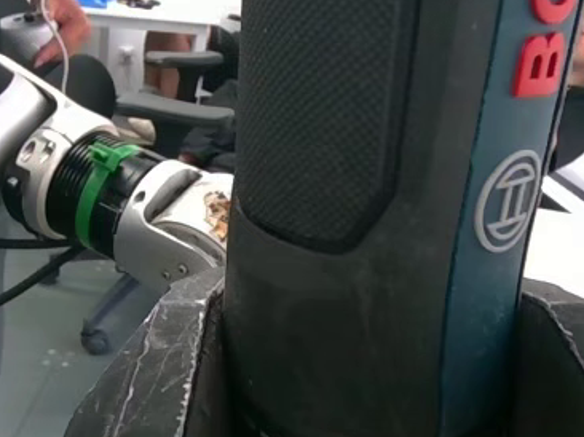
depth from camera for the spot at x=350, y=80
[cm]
6.0 cm
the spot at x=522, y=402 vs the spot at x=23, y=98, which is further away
the spot at x=23, y=98
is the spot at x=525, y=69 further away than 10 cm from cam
no
